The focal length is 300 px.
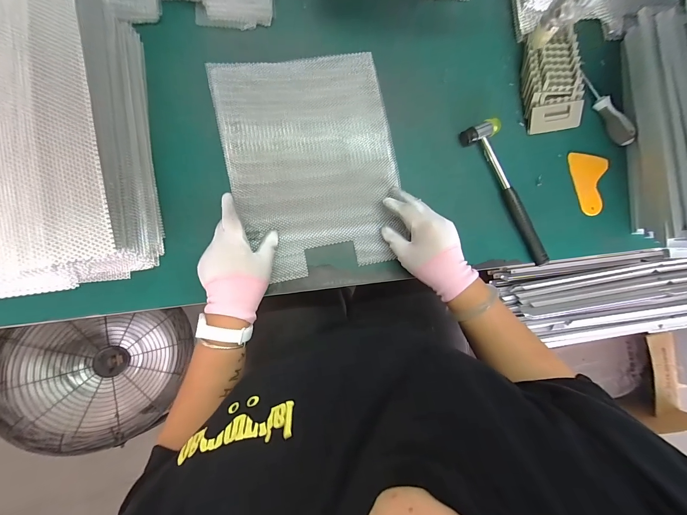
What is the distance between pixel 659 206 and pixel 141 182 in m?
0.747

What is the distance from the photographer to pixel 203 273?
15.41 inches

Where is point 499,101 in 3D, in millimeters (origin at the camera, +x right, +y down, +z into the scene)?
(264, -264, 515)

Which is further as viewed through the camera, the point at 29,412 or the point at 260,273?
the point at 29,412

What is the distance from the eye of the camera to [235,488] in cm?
20.8

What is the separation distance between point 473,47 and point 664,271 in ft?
2.014

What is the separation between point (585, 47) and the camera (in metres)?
0.536

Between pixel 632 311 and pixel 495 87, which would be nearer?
pixel 495 87

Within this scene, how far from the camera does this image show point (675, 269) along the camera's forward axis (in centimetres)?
62.2

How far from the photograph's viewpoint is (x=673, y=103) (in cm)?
41.7

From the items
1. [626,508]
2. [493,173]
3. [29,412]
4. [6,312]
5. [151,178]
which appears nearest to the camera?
[626,508]

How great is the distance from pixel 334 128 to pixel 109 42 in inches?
12.11

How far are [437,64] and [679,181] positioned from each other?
38.4cm

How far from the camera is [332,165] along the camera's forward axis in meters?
0.471

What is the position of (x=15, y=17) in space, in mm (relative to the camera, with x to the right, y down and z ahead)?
(-285, -209, 265)

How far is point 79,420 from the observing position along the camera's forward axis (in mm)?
760

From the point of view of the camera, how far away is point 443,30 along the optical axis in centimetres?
50.3

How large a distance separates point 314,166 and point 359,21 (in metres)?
0.251

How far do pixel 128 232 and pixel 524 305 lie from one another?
2.403 feet

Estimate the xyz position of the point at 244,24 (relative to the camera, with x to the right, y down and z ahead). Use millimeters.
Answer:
(-149, -348, 456)

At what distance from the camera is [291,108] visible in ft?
1.517

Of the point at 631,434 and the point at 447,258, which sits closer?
the point at 631,434

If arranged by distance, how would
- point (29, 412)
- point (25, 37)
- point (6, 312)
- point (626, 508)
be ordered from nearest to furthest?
point (626, 508)
point (25, 37)
point (29, 412)
point (6, 312)
